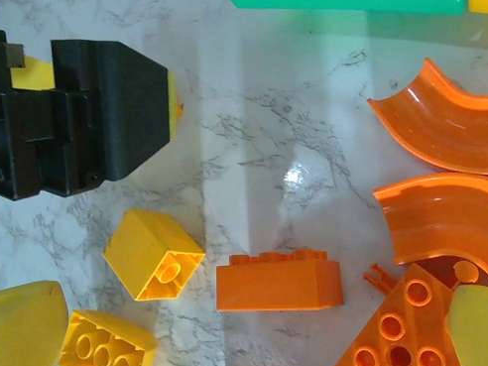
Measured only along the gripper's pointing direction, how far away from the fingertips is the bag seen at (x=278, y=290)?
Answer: Not in frame.
Would the gripper still be short of the orange brick seen at (x=279, y=282) after advancing 9 cm in the direction it points? (Y/N)
Answer: N.
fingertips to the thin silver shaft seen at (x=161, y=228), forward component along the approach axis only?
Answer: Can't see any thin silver shaft.
